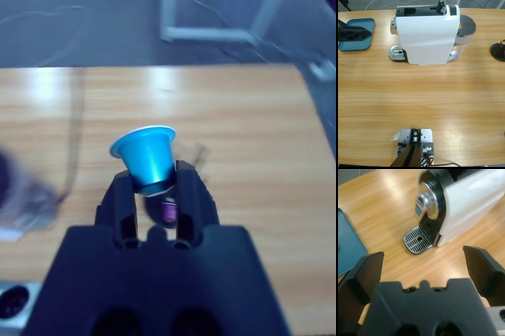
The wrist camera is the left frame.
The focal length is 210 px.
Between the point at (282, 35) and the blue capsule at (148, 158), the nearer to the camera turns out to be the blue capsule at (148, 158).
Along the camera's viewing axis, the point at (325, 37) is 1.846 meters out.
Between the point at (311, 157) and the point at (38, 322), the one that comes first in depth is the point at (38, 322).
